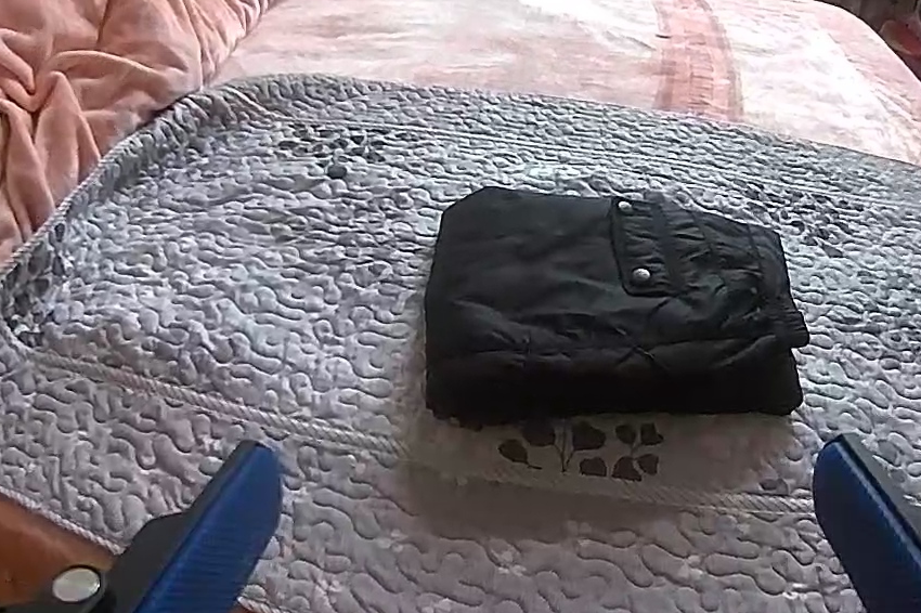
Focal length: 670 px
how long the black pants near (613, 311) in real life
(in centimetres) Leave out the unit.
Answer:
32.3
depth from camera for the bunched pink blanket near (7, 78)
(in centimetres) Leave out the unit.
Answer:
54.8
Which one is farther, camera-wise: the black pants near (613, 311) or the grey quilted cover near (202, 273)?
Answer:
grey quilted cover
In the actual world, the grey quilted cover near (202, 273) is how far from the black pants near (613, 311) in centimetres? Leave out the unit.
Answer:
41.3
